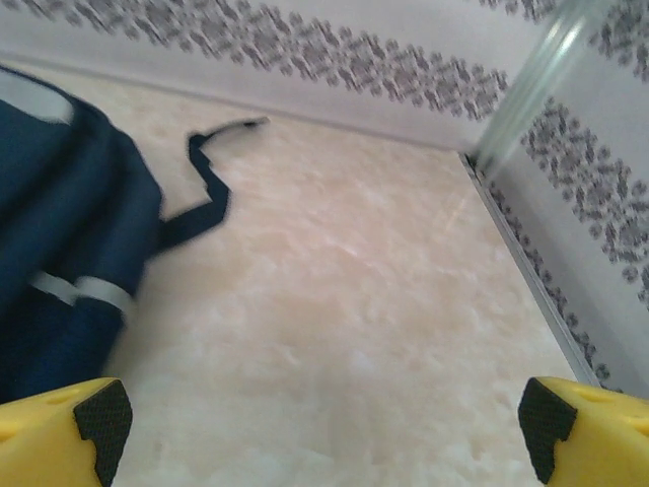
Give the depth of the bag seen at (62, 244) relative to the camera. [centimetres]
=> It's roughly 19.8 cm from the lens.
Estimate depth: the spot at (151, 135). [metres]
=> The camera is 0.395 m from the spot at (151, 135).
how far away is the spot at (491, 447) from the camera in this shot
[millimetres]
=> Roughly 260 mm.
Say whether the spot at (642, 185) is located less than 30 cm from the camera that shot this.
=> no
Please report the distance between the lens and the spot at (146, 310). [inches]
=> I'd say 10.3 in.
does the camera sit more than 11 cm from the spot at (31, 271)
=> yes
